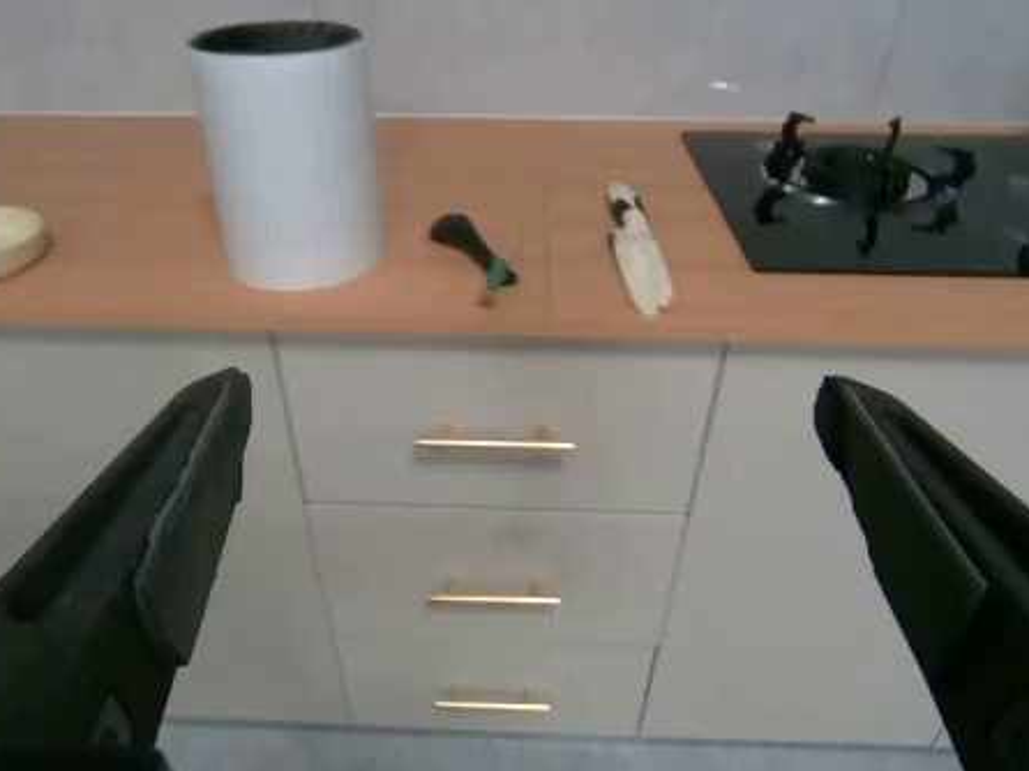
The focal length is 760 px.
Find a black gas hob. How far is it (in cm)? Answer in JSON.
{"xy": [949, 185], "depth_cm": 81.0}
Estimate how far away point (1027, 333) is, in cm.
61.0
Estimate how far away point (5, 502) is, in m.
0.80
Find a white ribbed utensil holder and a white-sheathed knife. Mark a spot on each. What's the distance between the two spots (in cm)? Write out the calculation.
White ribbed utensil holder: at (289, 148), depth ≈ 56.5 cm
White-sheathed knife: at (640, 250), depth ≈ 66.9 cm
Gap in the image plane ≈ 28.9 cm
Depth gap = 66.9 − 56.5 = 10.4 cm
Straight-line distance = √(gap in the image plane² + depth gap²) = √(28.9² + 10.4²) = 30.7 cm
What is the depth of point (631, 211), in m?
0.73
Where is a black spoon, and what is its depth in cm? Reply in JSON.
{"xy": [460, 236], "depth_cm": 68.8}
